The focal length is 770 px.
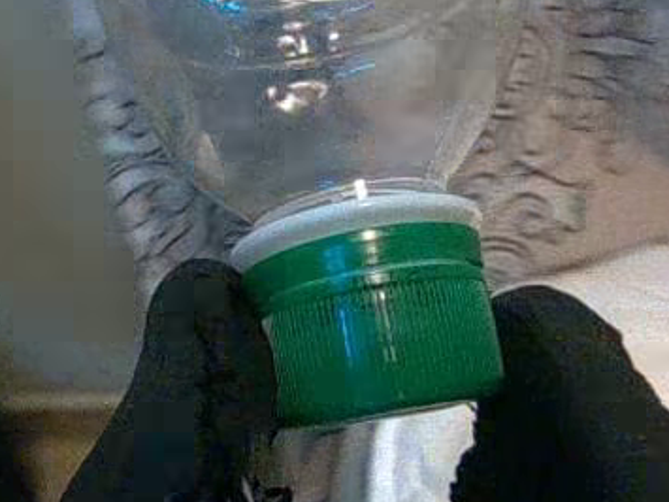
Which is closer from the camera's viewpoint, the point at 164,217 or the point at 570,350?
the point at 570,350

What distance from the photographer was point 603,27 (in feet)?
0.791

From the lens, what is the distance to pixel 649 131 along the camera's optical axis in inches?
10.99

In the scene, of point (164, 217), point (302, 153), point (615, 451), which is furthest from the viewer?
point (164, 217)

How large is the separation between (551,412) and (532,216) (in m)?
0.205

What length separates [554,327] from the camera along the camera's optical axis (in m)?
0.080

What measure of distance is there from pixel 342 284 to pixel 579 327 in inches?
1.01

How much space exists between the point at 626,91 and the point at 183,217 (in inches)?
6.11

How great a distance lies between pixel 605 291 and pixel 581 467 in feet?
0.770

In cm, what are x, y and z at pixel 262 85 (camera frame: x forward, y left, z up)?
(10.3, 1.0, 2.2)

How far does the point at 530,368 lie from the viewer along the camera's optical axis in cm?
7.8

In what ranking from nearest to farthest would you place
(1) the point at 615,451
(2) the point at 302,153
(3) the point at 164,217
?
(1) the point at 615,451 → (2) the point at 302,153 → (3) the point at 164,217

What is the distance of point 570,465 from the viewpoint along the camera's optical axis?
70mm

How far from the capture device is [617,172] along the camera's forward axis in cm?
28.4

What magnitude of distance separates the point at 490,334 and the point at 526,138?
181mm

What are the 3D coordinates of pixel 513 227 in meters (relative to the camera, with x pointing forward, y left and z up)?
(0.269, -0.062, 0.008)

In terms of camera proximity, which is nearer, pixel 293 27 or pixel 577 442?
pixel 577 442

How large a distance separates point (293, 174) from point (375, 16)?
2.6 cm

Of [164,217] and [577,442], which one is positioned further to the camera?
[164,217]

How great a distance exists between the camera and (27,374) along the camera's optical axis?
32.19 inches

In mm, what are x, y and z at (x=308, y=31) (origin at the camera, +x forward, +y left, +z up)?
(103, 4, 30)

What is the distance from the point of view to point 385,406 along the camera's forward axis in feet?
0.258

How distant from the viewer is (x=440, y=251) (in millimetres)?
83
